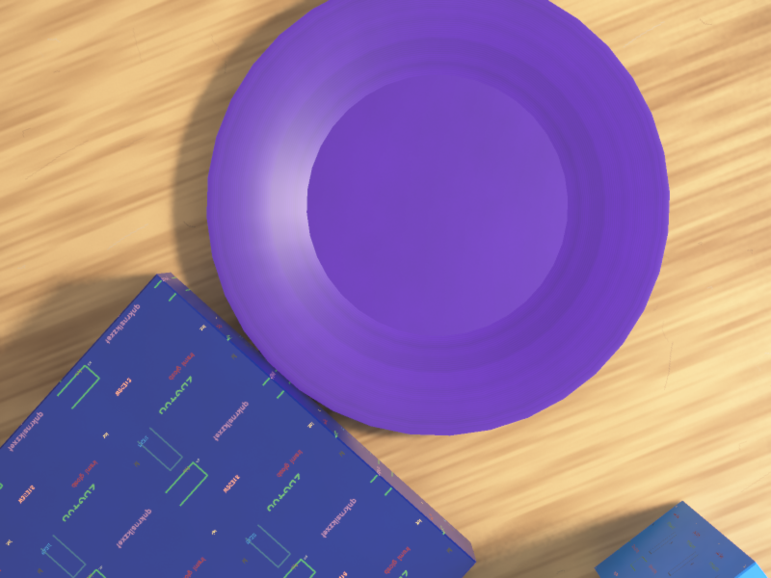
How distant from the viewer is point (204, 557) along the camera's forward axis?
0.798 meters

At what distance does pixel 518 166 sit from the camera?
84.4 cm

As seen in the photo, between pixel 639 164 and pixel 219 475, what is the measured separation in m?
0.263

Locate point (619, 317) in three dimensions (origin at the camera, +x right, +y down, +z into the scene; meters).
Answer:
(0.119, 0.014, 0.832)

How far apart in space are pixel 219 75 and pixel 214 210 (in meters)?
0.073

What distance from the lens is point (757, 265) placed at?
84.9cm

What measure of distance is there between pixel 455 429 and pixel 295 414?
0.288 ft

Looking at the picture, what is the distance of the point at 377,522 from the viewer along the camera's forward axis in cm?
79.7

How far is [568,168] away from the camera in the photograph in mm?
843

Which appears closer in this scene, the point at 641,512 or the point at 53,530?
the point at 53,530

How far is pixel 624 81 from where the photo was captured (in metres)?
0.828

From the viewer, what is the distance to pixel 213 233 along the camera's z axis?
2.719ft

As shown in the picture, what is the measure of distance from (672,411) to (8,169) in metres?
0.368

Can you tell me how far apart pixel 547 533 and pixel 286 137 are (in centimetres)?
24.7

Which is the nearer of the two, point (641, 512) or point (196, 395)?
point (196, 395)

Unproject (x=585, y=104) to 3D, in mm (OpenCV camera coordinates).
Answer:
(102, -94, 835)

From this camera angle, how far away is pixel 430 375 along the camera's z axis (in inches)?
33.05

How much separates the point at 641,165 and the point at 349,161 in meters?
0.150

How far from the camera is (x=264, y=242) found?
837mm

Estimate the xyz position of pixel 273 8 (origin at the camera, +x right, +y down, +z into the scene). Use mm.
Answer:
(-58, -146, 846)
